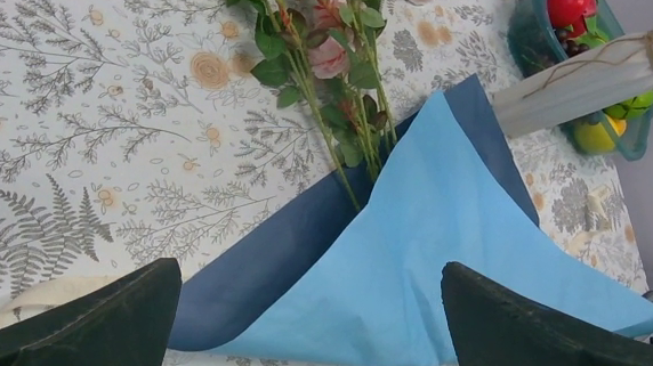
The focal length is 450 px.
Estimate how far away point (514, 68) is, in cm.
76.4
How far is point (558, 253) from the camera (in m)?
0.62
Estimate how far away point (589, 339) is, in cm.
8.2
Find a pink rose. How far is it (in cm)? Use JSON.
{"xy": [328, 58], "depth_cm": 47.9}
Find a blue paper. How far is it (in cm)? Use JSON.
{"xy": [365, 309], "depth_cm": 42.6}
